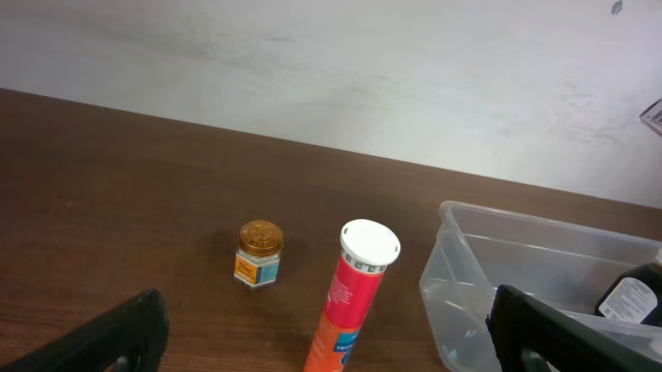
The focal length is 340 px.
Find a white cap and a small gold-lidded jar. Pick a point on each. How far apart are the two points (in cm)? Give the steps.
White cap: at (368, 241), depth ≈ 18.2 cm
Small gold-lidded jar: at (261, 234), depth ≈ 30.0 cm
Offset across the image ≈ 8.4 cm
Depth offset = 30.0 − 18.2 = 11.8 cm
Total distance = √(offset across the image² + depth offset²) = √(8.4² + 11.8²) = 14.5 cm
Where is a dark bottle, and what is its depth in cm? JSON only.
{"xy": [631, 303], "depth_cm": 34.2}
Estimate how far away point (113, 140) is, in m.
0.489
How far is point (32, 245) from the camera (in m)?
0.301
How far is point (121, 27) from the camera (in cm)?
51.6
